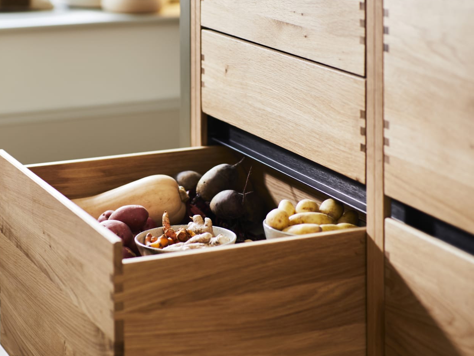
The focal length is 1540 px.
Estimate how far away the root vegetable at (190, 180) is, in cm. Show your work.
Endpoints: (175, 177), (200, 177)
Real size ≈ 4.7 cm
Size in the image = 200 - 175 = 25 px
Distance from the camera = focal length · real size / size in the image = 1540 · 4.7 / 25 = 289.5 cm
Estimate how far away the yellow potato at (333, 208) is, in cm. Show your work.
Endpoints: (322, 202), (342, 214)
Real size ≈ 4.0 cm
Size in the image = √((342 - 322)² + (214 - 202)²) = 23 px
Distance from the camera = focal length · real size / size in the image = 1540 · 4.0 / 23 = 267.8 cm
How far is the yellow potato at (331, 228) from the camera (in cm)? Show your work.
Endpoints: (321, 229), (340, 227)
Real size ≈ 3.1 cm
Size in the image = √((340 - 321)² + (229 - 227)²) = 19 px
Distance from the camera = focal length · real size / size in the image = 1540 · 3.1 / 19 = 251.3 cm
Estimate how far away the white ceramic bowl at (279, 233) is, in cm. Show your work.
Endpoints: (263, 220), (292, 236)
Real size ≈ 5.4 cm
Size in the image = √((292 - 263)² + (236 - 220)²) = 33 px
Distance from the camera = focal length · real size / size in the image = 1540 · 5.4 / 33 = 252.0 cm
